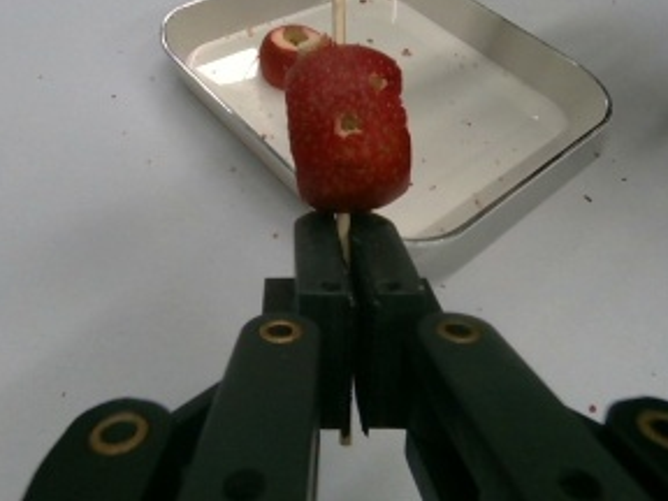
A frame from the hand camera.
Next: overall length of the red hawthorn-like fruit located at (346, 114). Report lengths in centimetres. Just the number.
2.6
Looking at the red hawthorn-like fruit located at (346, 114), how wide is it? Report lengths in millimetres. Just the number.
18
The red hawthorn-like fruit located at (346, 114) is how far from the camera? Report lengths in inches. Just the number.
2.9
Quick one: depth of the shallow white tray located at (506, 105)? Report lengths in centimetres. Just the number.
22.4
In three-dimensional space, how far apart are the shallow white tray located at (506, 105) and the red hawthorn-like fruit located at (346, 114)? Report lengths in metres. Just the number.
0.178
